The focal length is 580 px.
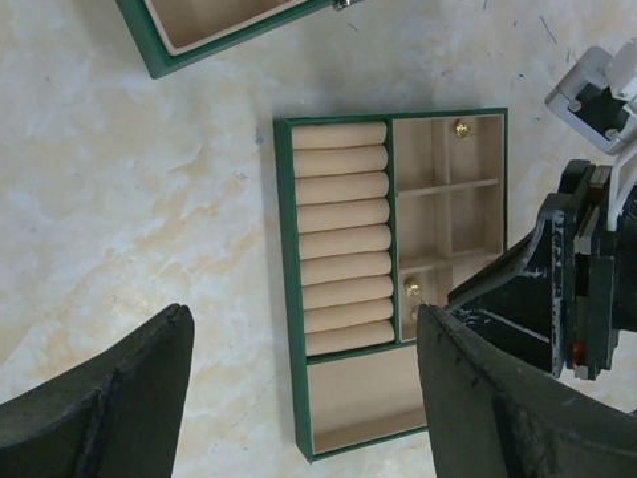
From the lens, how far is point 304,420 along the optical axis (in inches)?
14.46

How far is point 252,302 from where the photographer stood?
359 millimetres

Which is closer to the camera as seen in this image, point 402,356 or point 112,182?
point 112,182

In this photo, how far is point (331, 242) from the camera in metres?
0.351

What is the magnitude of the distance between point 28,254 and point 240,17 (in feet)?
0.581

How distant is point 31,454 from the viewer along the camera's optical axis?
0.198ft

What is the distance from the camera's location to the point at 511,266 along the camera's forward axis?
313 mm

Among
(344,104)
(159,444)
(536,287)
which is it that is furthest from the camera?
(344,104)

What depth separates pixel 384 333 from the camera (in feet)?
1.228

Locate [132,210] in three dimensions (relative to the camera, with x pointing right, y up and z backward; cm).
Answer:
(-10.6, 1.6, -32.4)

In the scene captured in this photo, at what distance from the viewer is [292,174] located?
1.090 ft

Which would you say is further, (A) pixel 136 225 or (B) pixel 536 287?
(A) pixel 136 225

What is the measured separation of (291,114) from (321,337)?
0.456 ft

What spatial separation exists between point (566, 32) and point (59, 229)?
36.7cm

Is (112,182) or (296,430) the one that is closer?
(112,182)

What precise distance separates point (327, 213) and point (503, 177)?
0.128 m

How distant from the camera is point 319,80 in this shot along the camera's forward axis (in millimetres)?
353

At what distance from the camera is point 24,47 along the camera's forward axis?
0.291m

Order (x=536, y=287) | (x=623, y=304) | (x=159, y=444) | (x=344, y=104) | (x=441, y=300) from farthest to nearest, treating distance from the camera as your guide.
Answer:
(x=441, y=300), (x=344, y=104), (x=536, y=287), (x=623, y=304), (x=159, y=444)

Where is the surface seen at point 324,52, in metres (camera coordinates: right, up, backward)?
(0.003, 0.114, -0.352)

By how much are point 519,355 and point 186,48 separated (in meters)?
0.243

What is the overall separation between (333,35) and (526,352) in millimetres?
219

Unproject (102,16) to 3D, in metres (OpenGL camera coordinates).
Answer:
(-0.116, 0.119, -0.303)
